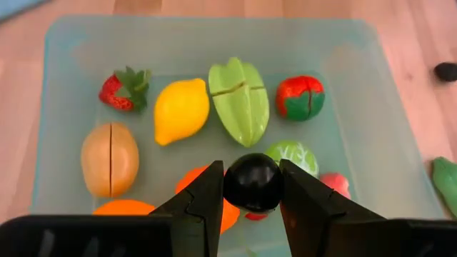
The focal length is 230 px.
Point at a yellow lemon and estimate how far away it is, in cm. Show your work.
Pixel: (180, 110)
Opposite edges: (176, 81), (184, 137)
Apparent span = √((184 − 176)² + (137 − 81)²) = 57 px
Physical span ≈ 4.6 cm
Distance = focal length × physical span ÷ apparent span = 230 × 4.6 ÷ 57 = 18.6 cm
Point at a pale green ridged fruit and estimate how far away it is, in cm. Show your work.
Pixel: (240, 101)
Opposite edges: (227, 63), (257, 142)
Apparent span = √((257 − 227)² + (142 − 63)²) = 85 px
Physical span ≈ 7.3 cm
Distance = focal length × physical span ÷ apparent span = 230 × 7.3 ÷ 85 = 19.8 cm
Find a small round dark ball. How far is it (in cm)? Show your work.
Pixel: (253, 181)
Opposite edges: (253, 153), (253, 212)
Apparent span = 212 − 153 = 59 px
Physical span ≈ 2.2 cm
Distance = focal length × physical span ÷ apparent span = 230 × 2.2 ÷ 59 = 8.6 cm
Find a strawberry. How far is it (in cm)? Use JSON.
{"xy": [123, 88], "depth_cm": 18.5}
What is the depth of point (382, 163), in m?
0.238
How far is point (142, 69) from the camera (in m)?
0.224
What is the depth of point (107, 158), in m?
0.157
